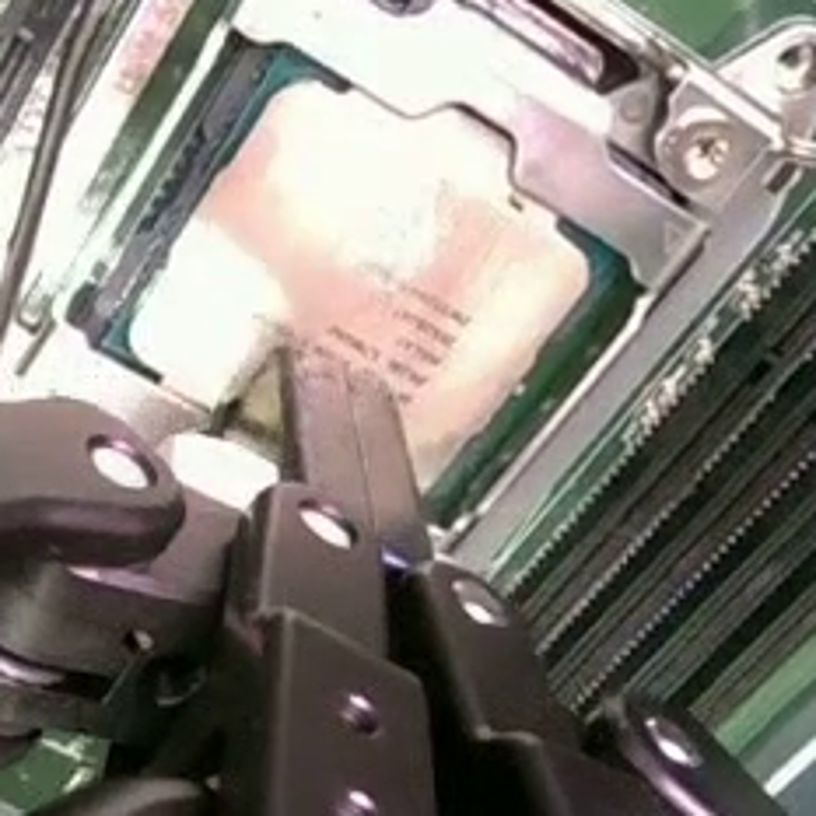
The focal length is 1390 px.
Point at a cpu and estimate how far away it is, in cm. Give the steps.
Pixel: (393, 267)
Opposite edges: (218, 179), (516, 389)
Size in pixels = sqrt((516 - 218)^2 + (389 - 179)^2) = 365 px
True size: about 4.4 cm
Depth = focal length * true size / size in pixels = 1390 * 4.4 / 365 = 16.8 cm
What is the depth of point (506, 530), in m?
0.183
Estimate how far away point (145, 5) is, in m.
0.151
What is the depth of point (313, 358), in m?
0.164
